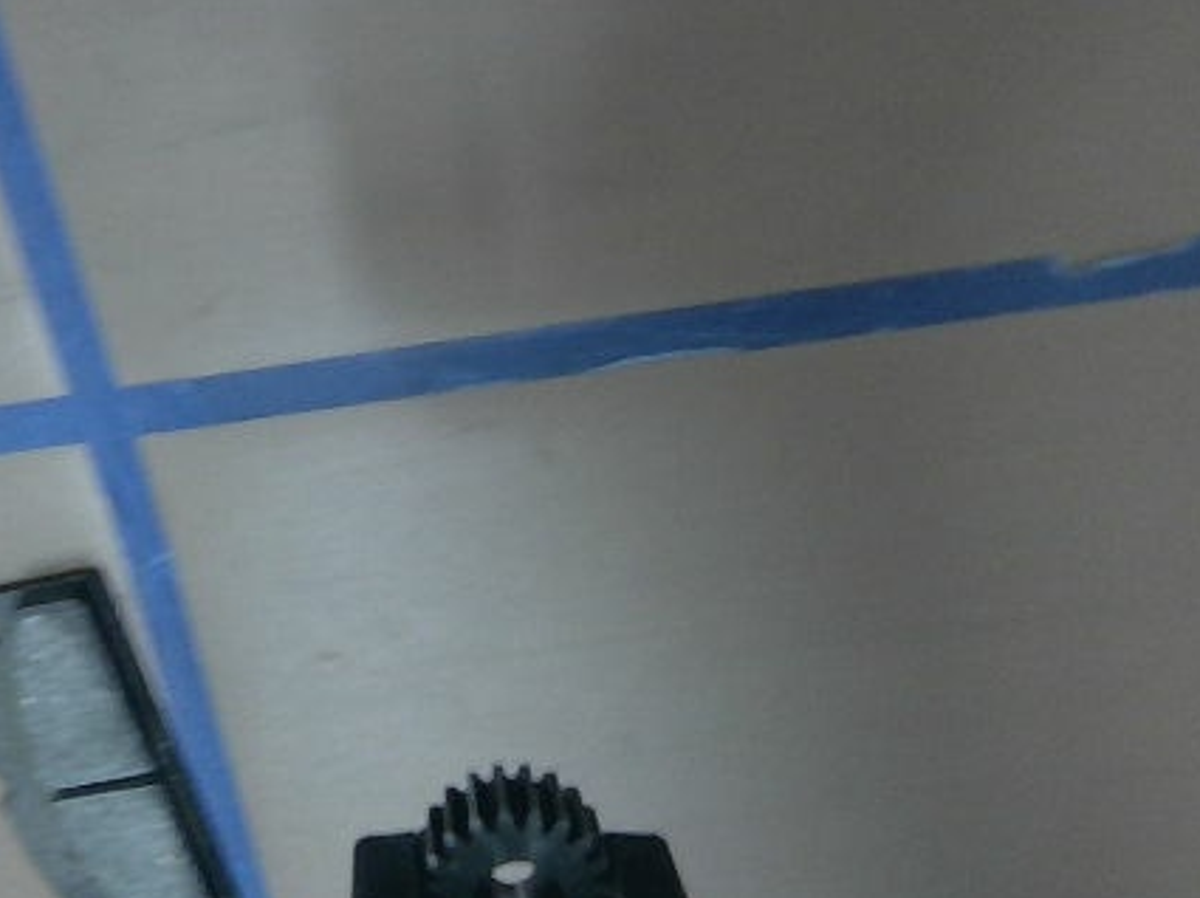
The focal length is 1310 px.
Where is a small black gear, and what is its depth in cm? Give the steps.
Location: (518, 857)
Edges: (428, 875), (606, 869)
Size in the image = √((606 - 428)² + (875 - 869)²) = 178 px
Physical size ≈ 2.0 cm
Depth = focal length × physical size / size in the image = 1310 × 2.0 / 178 = 14.7 cm
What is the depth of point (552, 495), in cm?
25.5
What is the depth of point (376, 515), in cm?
25.8
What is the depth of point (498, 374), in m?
0.246
